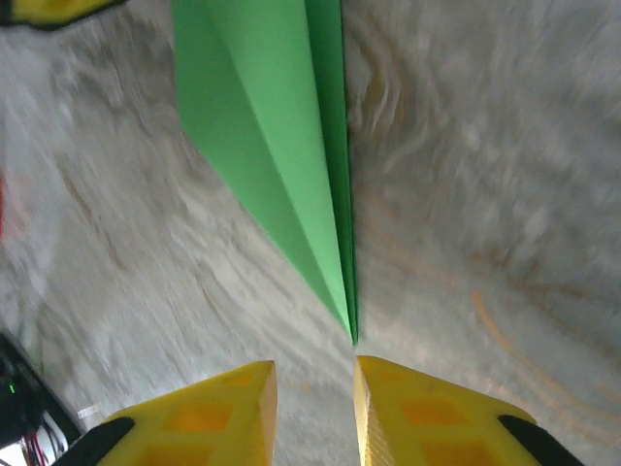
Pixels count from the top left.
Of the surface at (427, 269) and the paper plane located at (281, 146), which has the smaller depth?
Between the surface at (427, 269) and the paper plane located at (281, 146), the lens is nearest to the surface at (427, 269).

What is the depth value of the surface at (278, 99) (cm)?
The range from the camera to the surface at (278, 99) is 15.5 cm.

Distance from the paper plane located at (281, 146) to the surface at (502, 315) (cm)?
distance from the surface at (502, 315) to the paper plane located at (281, 146) is roughly 10.2 cm

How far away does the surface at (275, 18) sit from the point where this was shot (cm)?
Measured from the camera, the surface at (275, 18) is 15.1 cm away.

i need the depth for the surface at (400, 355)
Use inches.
The z-distance from the camera to the surface at (400, 355) is 5.4 in.

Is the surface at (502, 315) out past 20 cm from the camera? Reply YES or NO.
NO

